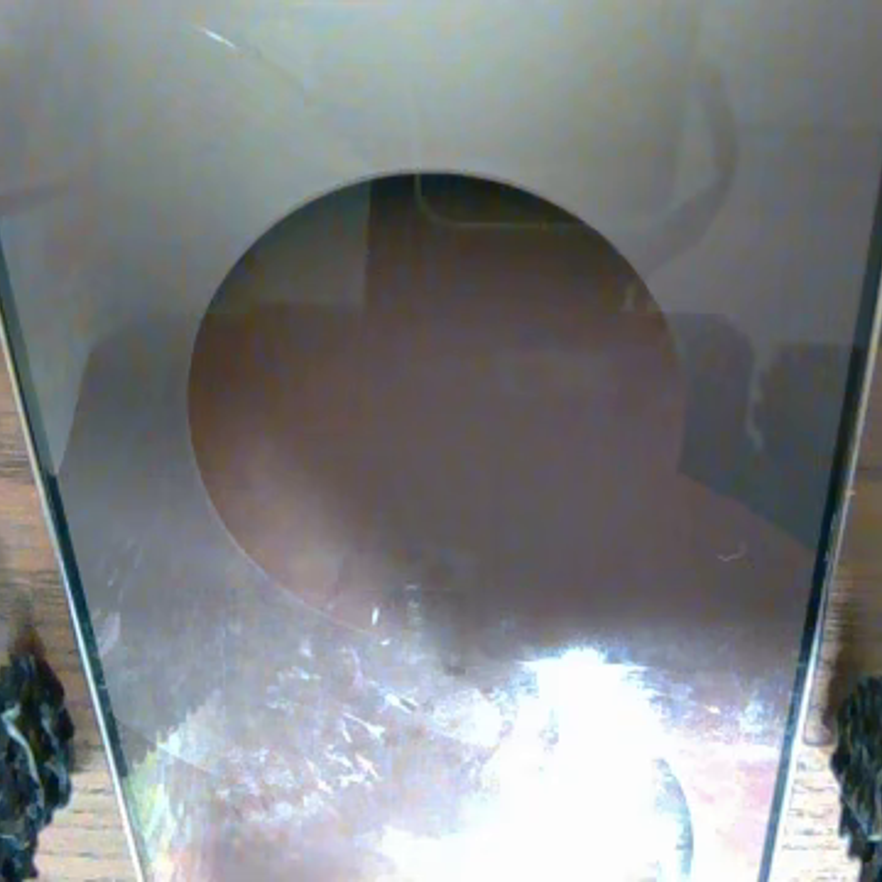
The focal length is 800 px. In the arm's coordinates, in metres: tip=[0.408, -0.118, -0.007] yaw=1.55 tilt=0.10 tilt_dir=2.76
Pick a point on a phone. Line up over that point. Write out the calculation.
Phone: pixel (439, 417)
Going straight down, the gripper lands at: (458, 723)
Offset right in the image ≈ -0.002 m
Offset up in the image ≈ 0.040 m
Image right, in the arm's axes = (cos(yaw), sin(yaw)) = (cos(1.55), sin(1.55)) = (0.021, 1.000)
Image up, in the arm's axes = (-sin(yaw), cos(yaw)) = (-1.000, 0.021)
Move = offset right × image right + offset up × image up = -0.002 × (0.021, 1.000) + 0.040 × (-1.000, 0.021) = (-0.040, -0.001) m
New position = tip + move = (0.408, -0.118) + (-0.040, -0.001) = (0.368, -0.119) m
Distance to move = √((-0.040)² + (-0.001)²) = 0.040 m
Lined up already (within 0.02 m)? 0.040 ≥ 0.02, so no
